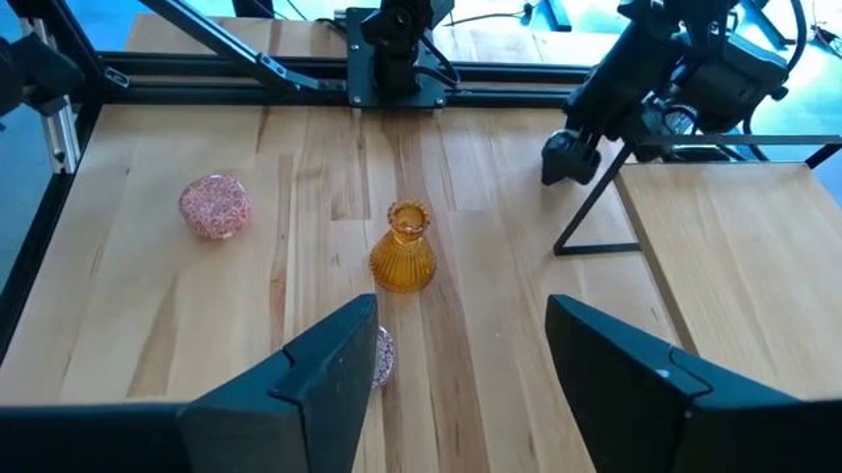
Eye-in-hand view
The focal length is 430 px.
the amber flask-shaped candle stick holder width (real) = 5.6cm
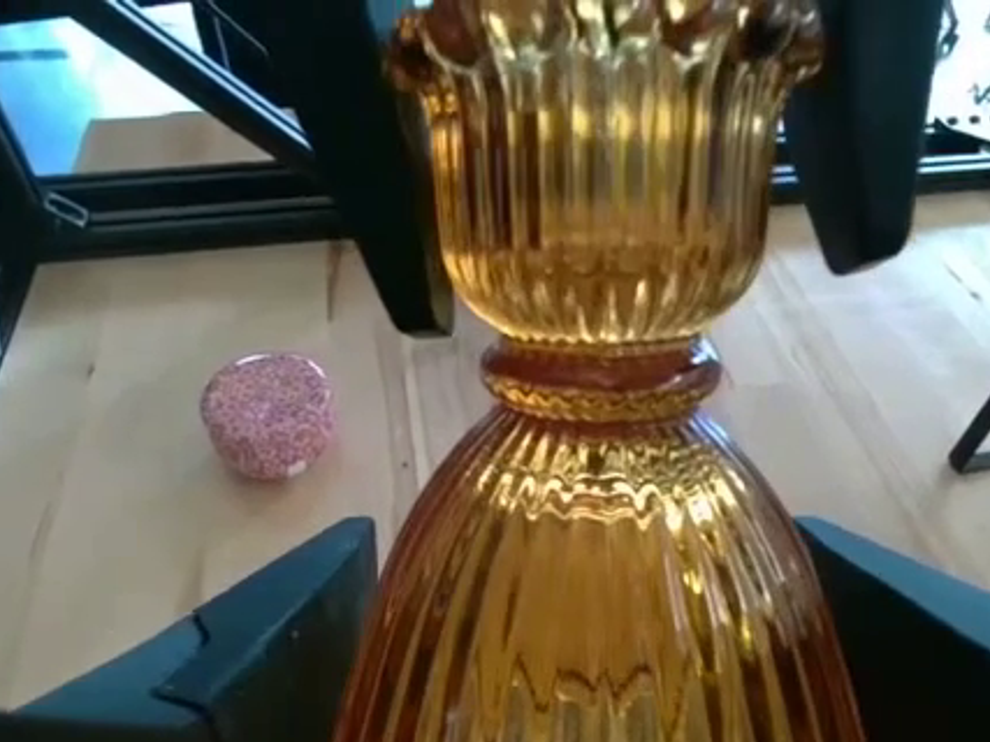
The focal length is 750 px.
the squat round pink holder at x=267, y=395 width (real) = 6.1cm
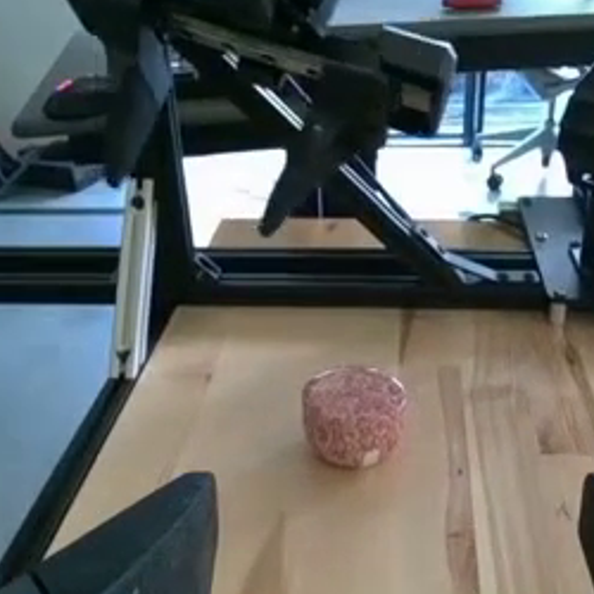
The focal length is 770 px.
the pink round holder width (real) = 5.7cm
